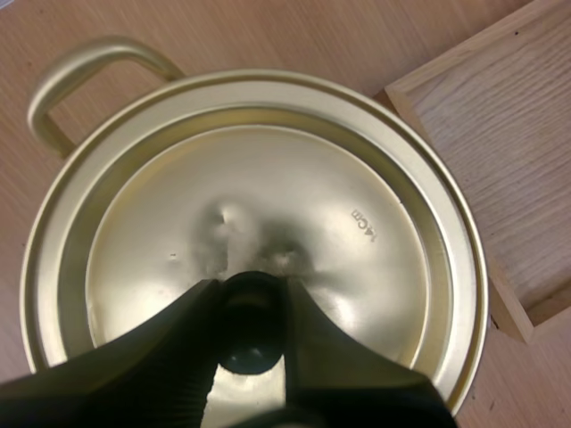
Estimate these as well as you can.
measured depth of the spot at pixel (283, 78) = 5 in
far object the spot at pixel (430, 97) vs the spot at pixel (227, 88) = The spot at pixel (430, 97)
distant one of the spot at pixel (496, 185), the lid knob @ (251, 334) = The spot at pixel (496, 185)
the spot at pixel (441, 186)–the lid knob @ (251, 334) distance = 3 in
camera-to-spot at pixel (333, 107) distance = 5 in
